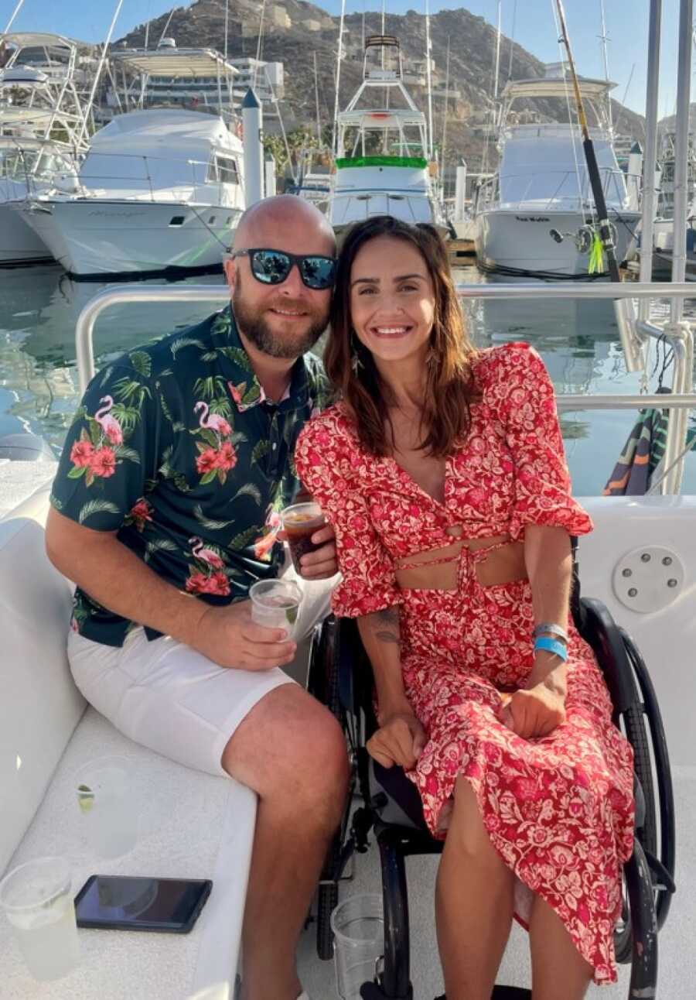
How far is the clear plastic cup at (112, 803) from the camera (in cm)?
138.4
